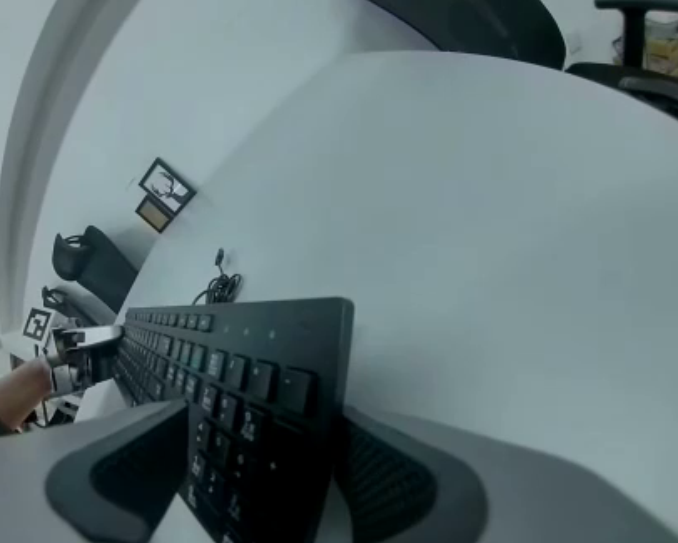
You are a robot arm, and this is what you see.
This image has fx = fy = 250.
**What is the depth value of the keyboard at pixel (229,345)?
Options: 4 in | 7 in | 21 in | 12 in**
4 in

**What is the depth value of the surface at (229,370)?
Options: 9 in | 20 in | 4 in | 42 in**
4 in

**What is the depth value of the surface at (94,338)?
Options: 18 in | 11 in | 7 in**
11 in

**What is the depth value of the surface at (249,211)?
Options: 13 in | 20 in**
13 in

